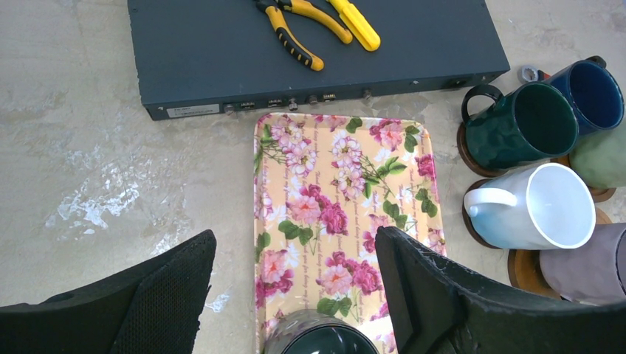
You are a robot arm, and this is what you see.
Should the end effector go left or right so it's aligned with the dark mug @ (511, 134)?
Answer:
right
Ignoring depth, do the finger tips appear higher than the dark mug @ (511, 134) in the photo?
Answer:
no
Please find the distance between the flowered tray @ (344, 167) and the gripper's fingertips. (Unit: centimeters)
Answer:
22.4
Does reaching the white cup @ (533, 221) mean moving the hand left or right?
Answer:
right
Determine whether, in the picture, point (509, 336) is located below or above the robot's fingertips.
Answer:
below
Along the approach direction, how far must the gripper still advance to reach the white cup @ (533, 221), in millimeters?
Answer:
94
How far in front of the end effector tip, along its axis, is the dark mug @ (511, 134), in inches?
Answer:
7.3
